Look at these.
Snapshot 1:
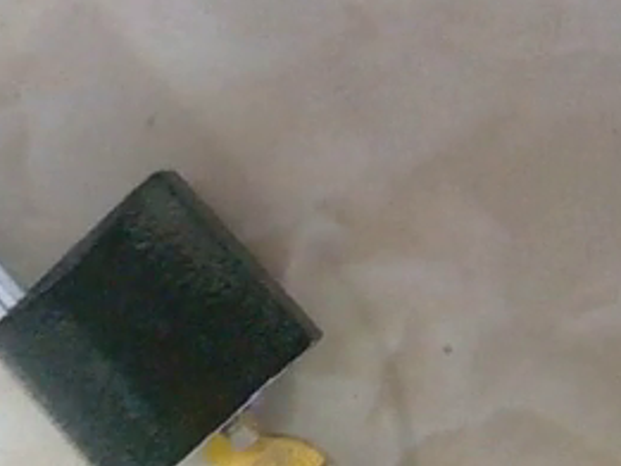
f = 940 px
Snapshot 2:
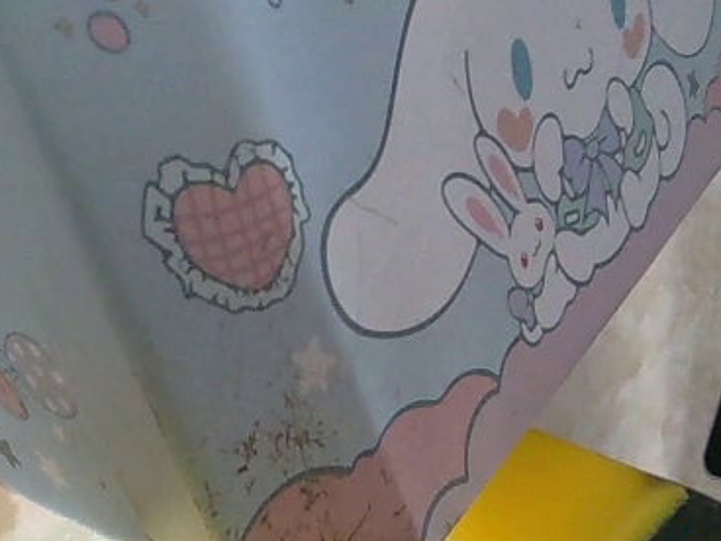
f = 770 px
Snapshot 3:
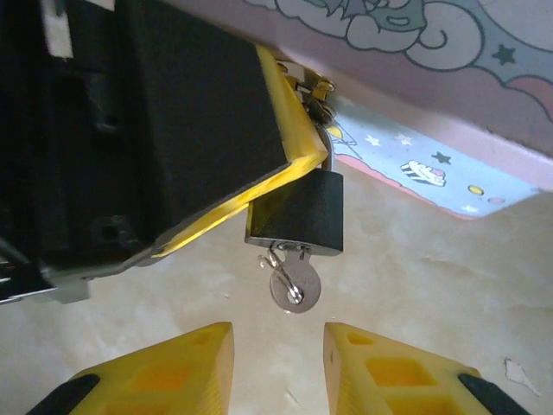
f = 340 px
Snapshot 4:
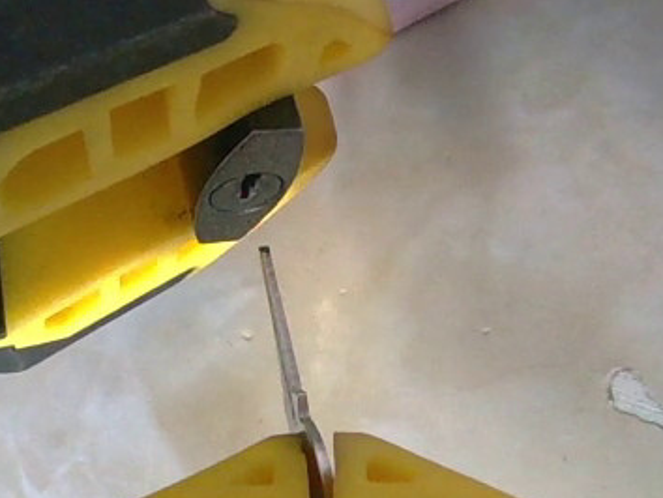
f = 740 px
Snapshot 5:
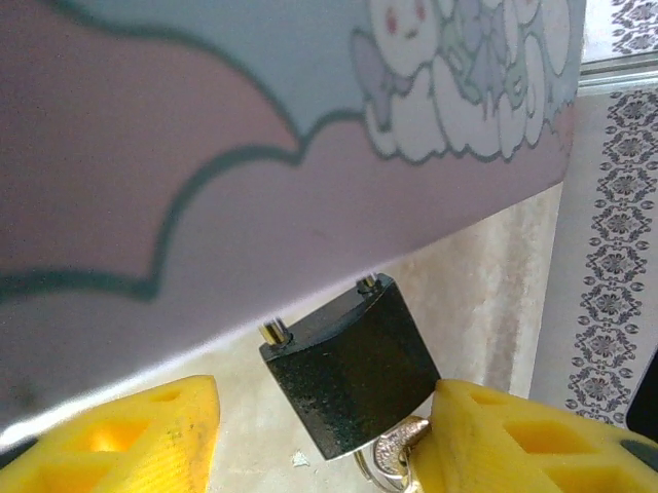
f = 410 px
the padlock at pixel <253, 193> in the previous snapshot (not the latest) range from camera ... 4.2 inches
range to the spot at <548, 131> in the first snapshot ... 4.7 inches
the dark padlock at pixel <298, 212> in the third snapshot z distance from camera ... 4.1 inches
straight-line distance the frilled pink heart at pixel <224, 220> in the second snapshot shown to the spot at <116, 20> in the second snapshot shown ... 0.8 inches
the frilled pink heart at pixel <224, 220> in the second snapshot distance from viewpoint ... 2.8 inches
